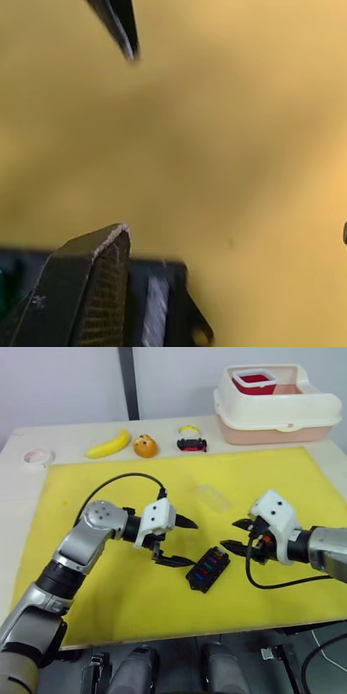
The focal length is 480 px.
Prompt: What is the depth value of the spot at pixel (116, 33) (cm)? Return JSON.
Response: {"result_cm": 12.6}

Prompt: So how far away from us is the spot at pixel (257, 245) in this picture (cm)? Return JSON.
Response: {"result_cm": 17.6}

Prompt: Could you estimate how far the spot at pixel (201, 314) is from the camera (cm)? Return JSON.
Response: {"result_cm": 15.7}

